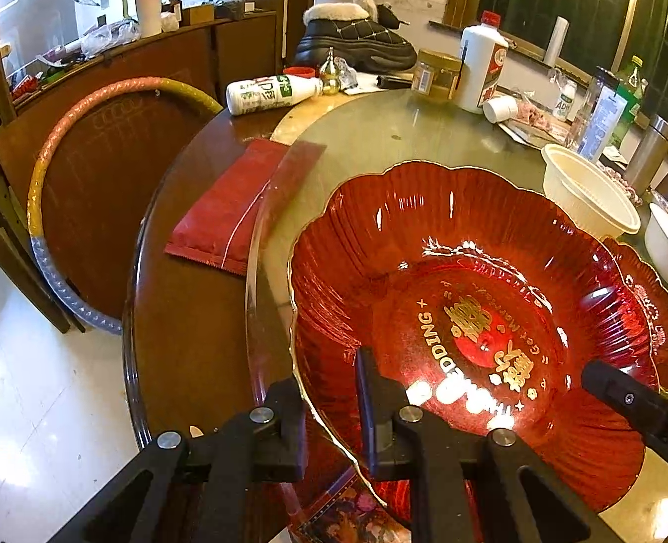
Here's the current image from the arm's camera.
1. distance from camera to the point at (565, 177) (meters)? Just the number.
0.219
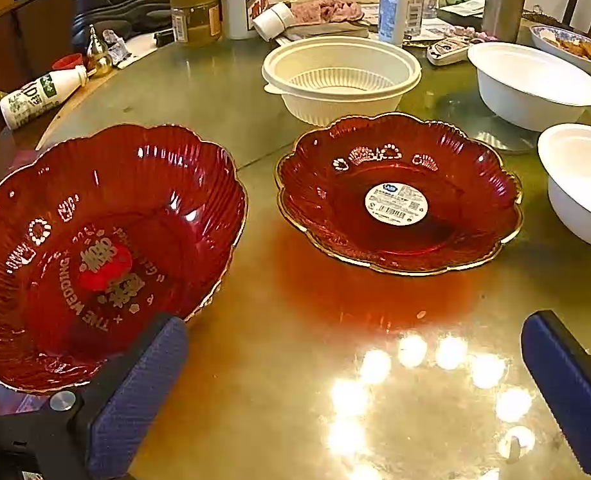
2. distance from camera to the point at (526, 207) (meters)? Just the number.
0.301
